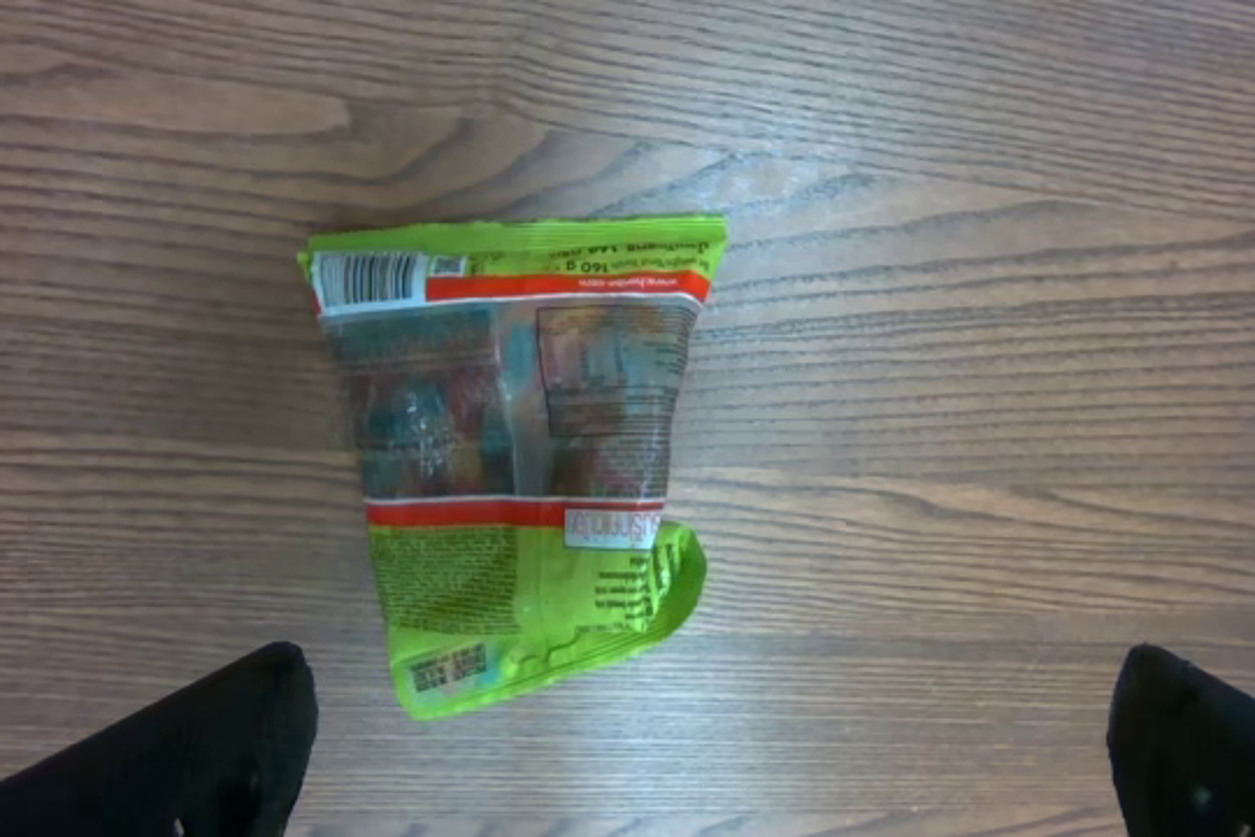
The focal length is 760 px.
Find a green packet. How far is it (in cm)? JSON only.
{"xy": [507, 326], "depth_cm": 24.5}
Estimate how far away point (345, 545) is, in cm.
28.7
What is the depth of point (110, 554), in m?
0.274
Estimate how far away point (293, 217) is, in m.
0.259
